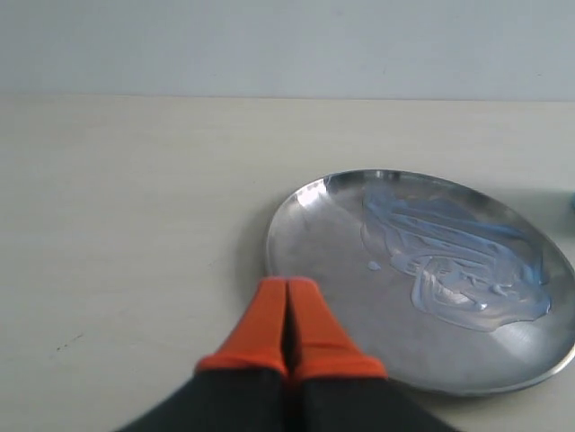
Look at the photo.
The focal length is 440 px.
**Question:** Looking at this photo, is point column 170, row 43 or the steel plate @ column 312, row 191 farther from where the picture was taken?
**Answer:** point column 170, row 43

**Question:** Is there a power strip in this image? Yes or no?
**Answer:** no

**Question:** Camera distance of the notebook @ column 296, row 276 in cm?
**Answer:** not in frame

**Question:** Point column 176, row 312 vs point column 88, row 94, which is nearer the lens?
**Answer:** point column 176, row 312

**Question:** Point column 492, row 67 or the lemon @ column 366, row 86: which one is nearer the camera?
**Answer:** not in frame

